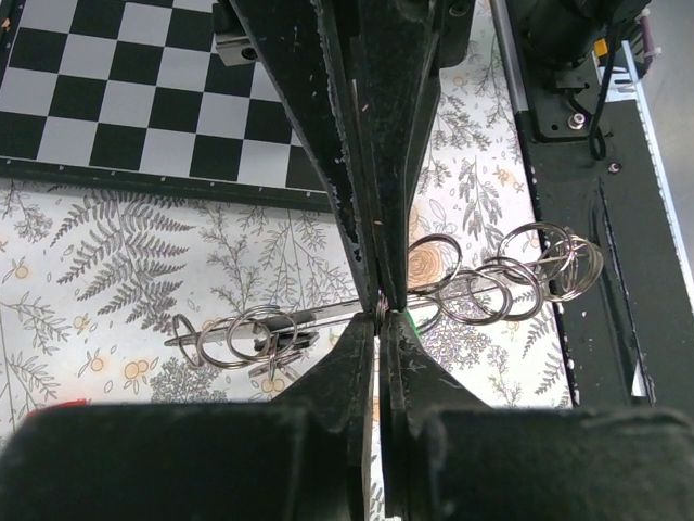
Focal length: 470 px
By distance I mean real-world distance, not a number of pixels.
Input: Based on this photo, what's the distance between the point at (291, 280) and the point at (508, 386)? Tell me briefly.
Output: approx 18.8 centimetres
Input: Where along the depth axis is the point at (508, 386), counting from the camera? Answer in a sentence.
Output: The camera is 35.2 centimetres from the point at (508, 386).
Input: Figure out whether the point at (393, 301) or the point at (682, 243) is nearer the camera. Tell me briefly.
Output: The point at (393, 301), it seems.
